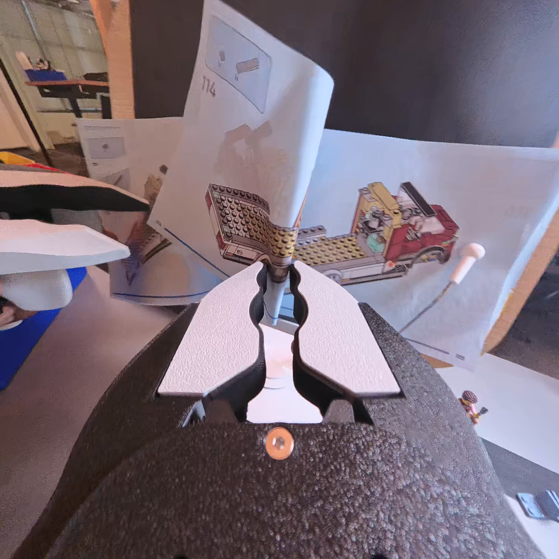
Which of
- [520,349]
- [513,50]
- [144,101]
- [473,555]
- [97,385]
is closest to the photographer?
[473,555]

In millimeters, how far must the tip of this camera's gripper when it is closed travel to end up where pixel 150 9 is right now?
215

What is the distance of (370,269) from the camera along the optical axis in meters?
0.154

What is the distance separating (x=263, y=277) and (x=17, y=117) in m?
7.332

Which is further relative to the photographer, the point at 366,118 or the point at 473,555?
the point at 366,118

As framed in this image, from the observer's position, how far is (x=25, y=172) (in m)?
0.151

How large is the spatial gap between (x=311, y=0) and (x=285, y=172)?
0.365 feet

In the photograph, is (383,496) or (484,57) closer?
(383,496)

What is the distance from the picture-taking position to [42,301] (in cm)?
13.6

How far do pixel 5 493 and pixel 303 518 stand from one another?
0.350 m

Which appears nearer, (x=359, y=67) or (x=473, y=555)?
(x=473, y=555)

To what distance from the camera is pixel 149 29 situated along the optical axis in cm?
17.7

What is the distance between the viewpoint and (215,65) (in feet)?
0.401

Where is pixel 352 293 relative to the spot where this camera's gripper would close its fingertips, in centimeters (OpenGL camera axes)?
(5.1, -1.8, -1.7)

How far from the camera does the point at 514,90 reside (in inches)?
4.46

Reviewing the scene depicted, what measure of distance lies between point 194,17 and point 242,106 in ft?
0.357

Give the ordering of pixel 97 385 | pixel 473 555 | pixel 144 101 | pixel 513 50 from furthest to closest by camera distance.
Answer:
pixel 97 385 > pixel 144 101 > pixel 513 50 > pixel 473 555

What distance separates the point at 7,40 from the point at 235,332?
6.714 m

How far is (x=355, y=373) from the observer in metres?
0.068

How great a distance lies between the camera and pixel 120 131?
0.207 m

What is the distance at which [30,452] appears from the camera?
24.3 centimetres

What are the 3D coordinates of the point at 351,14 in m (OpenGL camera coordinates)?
(0.039, 0.142, -0.126)

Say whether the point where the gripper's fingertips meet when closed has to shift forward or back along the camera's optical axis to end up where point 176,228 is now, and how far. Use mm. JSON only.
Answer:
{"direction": "forward", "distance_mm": 22}

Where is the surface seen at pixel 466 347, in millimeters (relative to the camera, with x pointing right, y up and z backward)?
(116, -42, -145)

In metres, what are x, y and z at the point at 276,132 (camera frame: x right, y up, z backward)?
(-0.001, 0.068, -0.108)

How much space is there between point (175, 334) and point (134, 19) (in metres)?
0.252

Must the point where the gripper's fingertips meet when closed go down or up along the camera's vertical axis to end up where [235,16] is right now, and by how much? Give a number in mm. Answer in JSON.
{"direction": "up", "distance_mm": 113}
